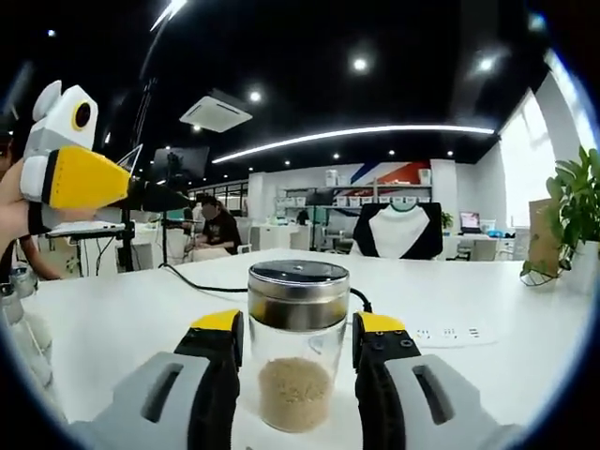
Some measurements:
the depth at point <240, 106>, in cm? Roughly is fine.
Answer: 257 cm
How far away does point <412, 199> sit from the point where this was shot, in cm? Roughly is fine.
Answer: 415 cm
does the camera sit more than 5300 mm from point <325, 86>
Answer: nope
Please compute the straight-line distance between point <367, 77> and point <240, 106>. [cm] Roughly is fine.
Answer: 195 cm
